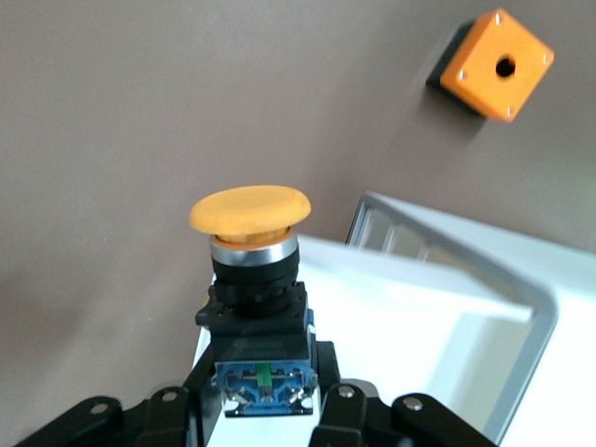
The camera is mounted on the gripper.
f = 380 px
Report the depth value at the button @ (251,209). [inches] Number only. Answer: 4.9
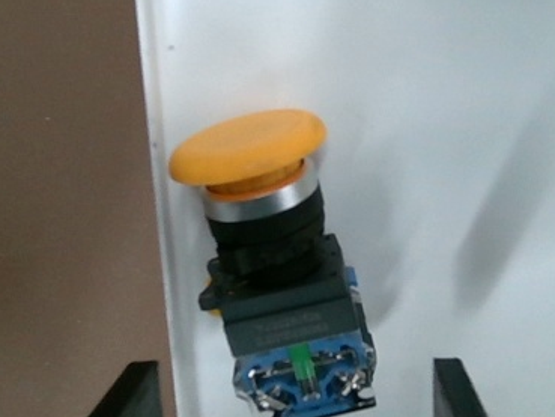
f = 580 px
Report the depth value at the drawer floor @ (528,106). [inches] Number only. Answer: 9.2
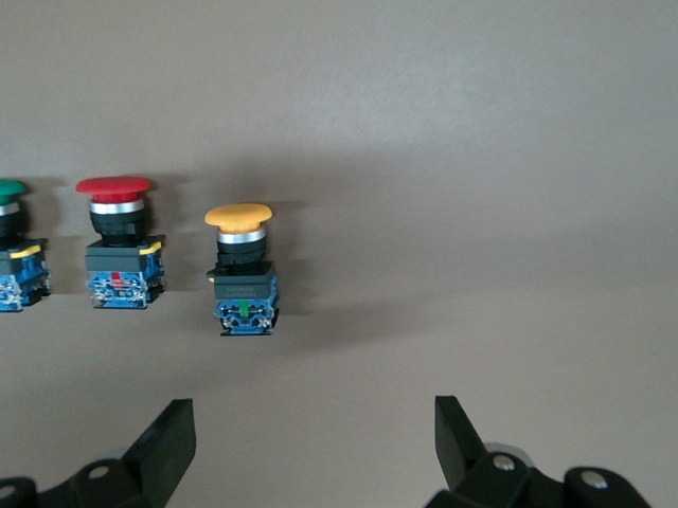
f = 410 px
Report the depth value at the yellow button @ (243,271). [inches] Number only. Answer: 9.9
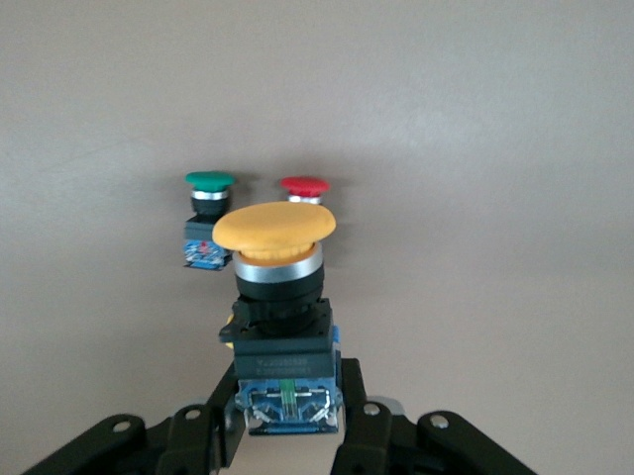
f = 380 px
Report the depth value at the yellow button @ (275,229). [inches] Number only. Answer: 4.8
